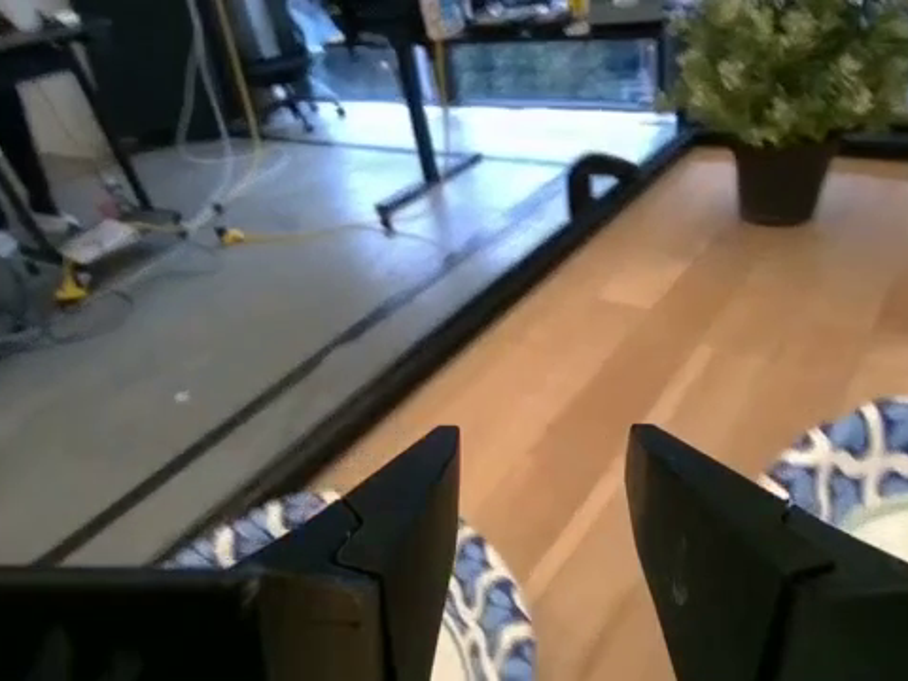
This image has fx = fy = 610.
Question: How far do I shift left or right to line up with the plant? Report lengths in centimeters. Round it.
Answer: 21 right

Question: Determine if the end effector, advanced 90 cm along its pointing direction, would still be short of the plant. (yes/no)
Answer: no

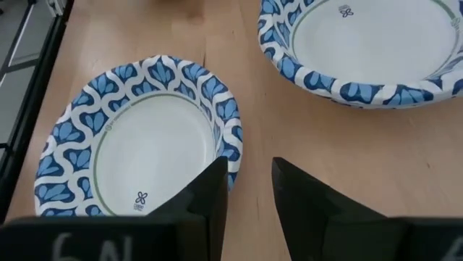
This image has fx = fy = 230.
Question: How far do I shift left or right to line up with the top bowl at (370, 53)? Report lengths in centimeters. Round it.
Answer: 11 right

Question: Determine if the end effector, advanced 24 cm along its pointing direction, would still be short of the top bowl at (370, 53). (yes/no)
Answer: no

